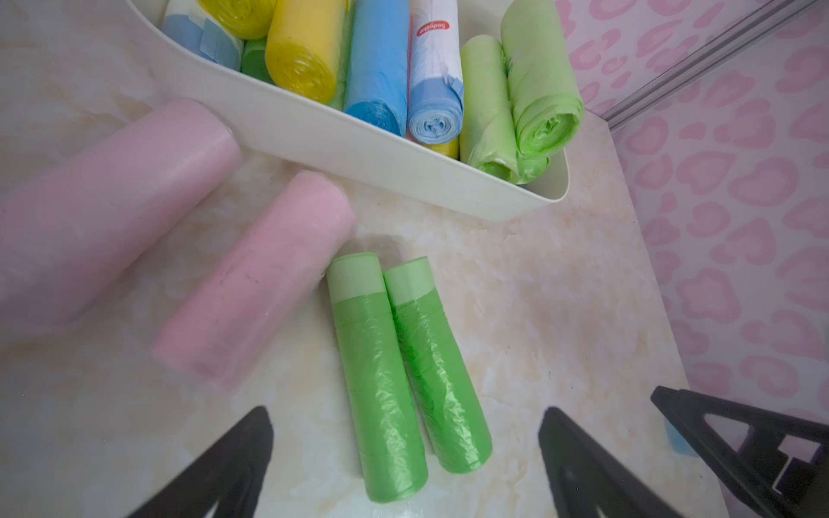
To keep a napkin apart from the storage box at <283, 124>, which side of the photo, right or left, should it be placed on?
a. left b. right
=> b
Should a stitched panorama frame go on the left or right edge to reveal more space on the pale green roll at <488, 135>'s side of the gripper?
a. right b. left
=> a
